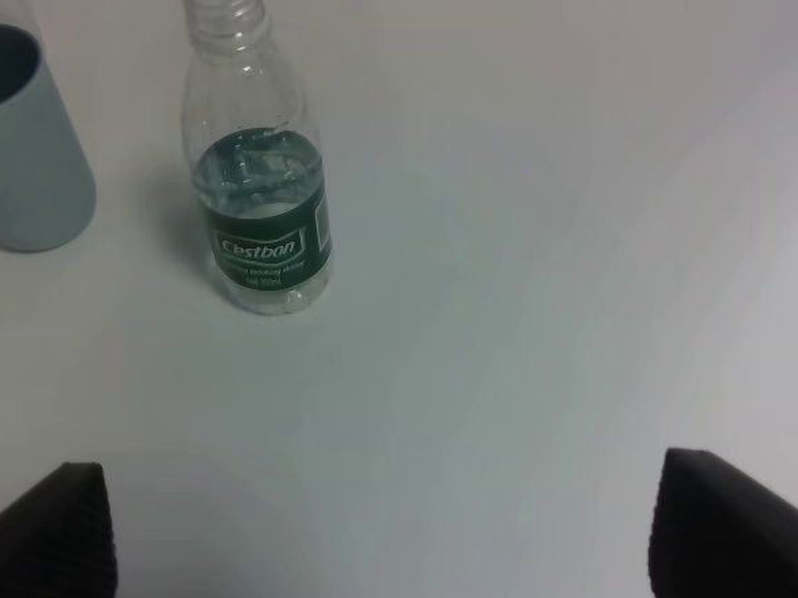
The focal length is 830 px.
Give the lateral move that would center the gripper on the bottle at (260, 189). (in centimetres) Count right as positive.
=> -4.0
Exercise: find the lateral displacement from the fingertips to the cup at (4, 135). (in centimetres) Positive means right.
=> -16.0
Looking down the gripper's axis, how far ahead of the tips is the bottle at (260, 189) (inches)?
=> 9.8
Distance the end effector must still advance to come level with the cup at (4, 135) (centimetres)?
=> 29.5
